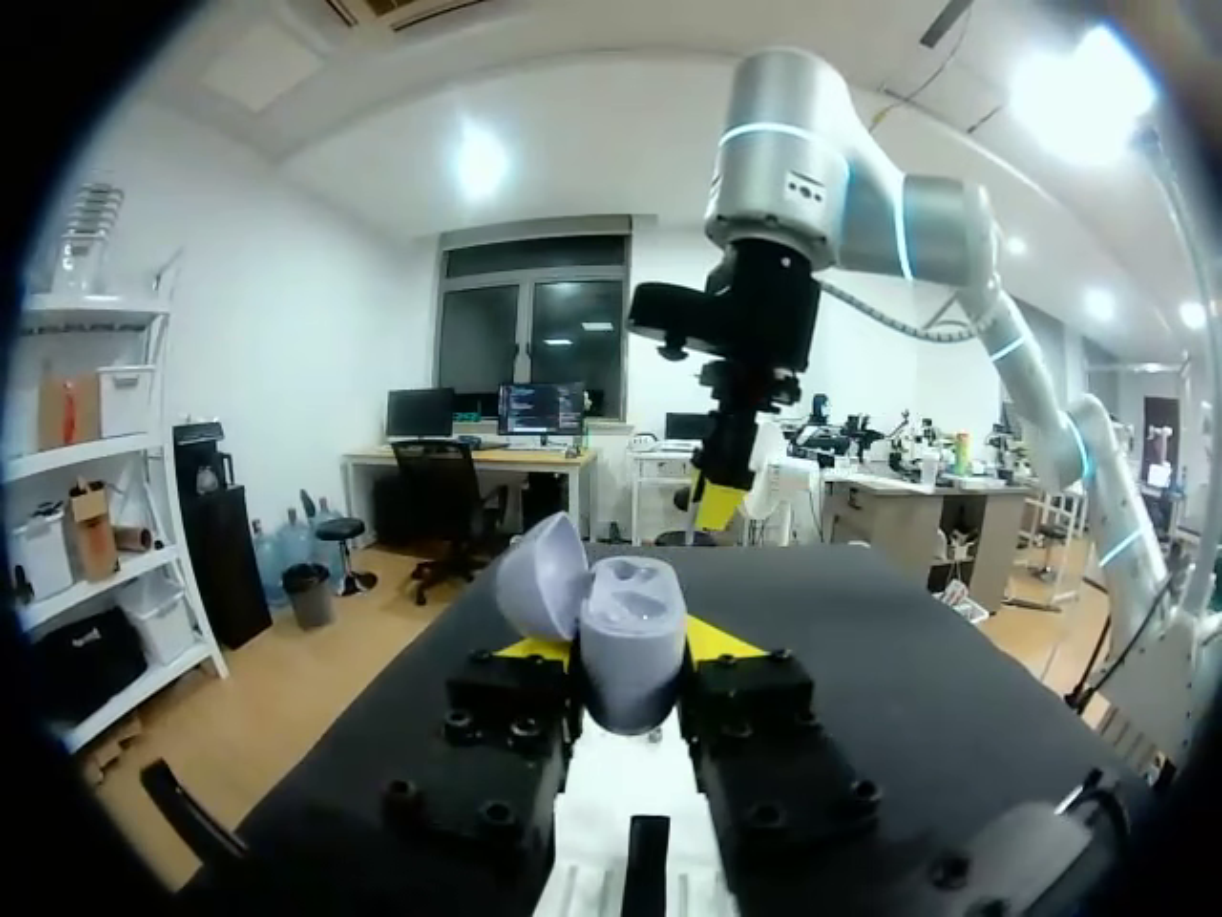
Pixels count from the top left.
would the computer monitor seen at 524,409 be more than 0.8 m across no
